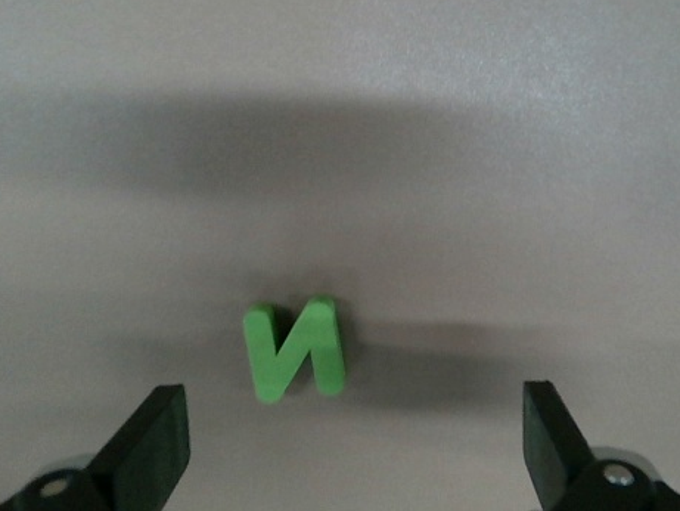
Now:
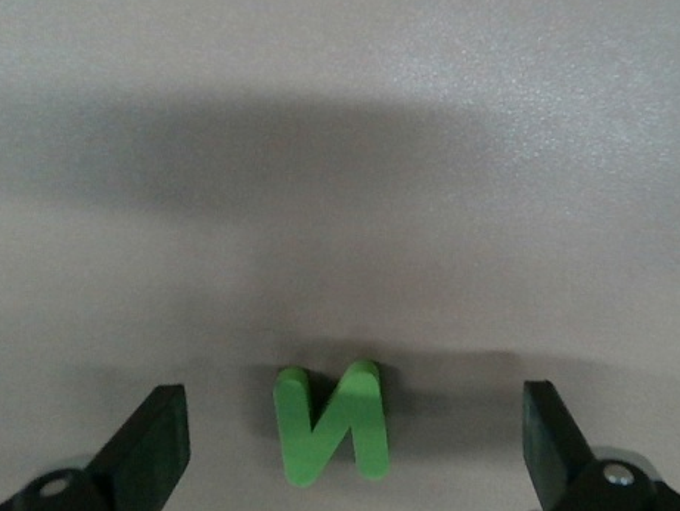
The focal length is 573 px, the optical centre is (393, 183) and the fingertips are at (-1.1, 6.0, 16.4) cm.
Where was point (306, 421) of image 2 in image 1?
[271, 346]
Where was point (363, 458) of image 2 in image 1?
[321, 375]
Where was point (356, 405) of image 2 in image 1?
[314, 331]
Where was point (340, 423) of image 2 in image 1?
[300, 346]
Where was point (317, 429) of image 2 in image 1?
[281, 352]
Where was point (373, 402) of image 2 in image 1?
[329, 328]
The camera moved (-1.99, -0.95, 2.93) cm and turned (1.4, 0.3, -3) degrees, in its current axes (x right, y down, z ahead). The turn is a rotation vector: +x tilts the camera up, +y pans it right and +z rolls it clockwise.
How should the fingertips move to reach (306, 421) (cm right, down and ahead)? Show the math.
Match in image 1: (271, 346)
Lens distortion: small
With the camera's turn undone = (271, 346) rotated by (-1.4, -0.3, 3) degrees = (258, 355)
Parallax in y = 355 - 421 = -66 px
Pixels from centre = 355 - 183 = 172 px
Depth = (focal length * move down - pixels from centre * move ahead) / parallax = (573 * (-0.95) - 172 * 2.93) / (-66) = (-544.35 - 503.96) / (-66) = -1048.31 / (-66) = 15.9 cm
Right of the camera = (x - centre x) * depth / focal length = (306 - 393) * 15.9 / 573 = -2.4 cm
Down from the camera = (y - centre y) * depth / focal length = (421 - 183) * 15.9 / 573 = 6.6 cm
Offset = (right, down, depth) - fingertips = (-2.4, 6.6, 15.9) - (-1.1, 6.0, 16.4) = (-1.3, 0.6, -0.5) cm
Between the fingers? yes
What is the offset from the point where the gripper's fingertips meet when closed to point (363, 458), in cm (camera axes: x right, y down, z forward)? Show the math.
Match in image 1: (321, 375)
Lens distortion: small
With the camera's turn undone = (321, 375) rotated by (-1.4, -0.3, 3) degrees = (307, 387)
Parallax in y = 387 - 458 = -71 px
Pixels from centre = 387 - 183 = 204 px
Depth = (focal length * move down - pixels from centre * move ahead) / parallax = (573 * (-0.95) - 204 * 2.93) / (-71) = (-544.35 - 597.72) / (-71) = -1142.07 / (-71) = 16.1 cm
Right of the camera = (x - centre x) * depth / focal length = (363 - 393) * 16.1 / 573 = -0.8 cm
Down from the camera = (y - centre y) * depth / focal length = (458 - 183) * 16.1 / 573 = 7.7 cm
Offset = (right, down, depth) - fingertips = (-0.8, 7.7, 16.1) - (-1.1, 6.0, 16.4) = (0.3, 1.7, -0.3) cm
Between the fingers? maybe
